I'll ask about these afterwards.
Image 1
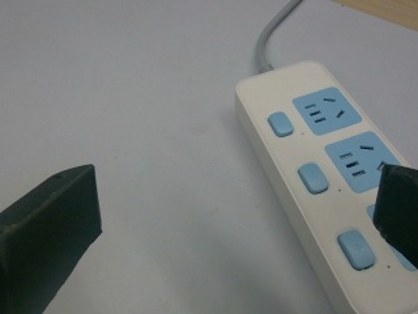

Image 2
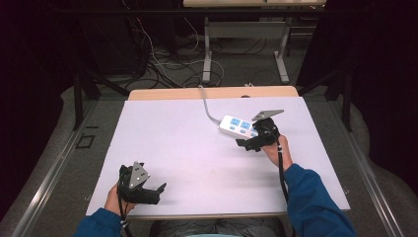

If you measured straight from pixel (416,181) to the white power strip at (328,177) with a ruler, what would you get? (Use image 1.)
84mm

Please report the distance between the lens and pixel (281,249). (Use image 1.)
169mm

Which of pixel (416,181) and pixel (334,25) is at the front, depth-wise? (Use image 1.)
pixel (416,181)

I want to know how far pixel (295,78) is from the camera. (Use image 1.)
204mm

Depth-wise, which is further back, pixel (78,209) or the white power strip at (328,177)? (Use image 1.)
the white power strip at (328,177)

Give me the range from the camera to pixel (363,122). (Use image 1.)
176mm

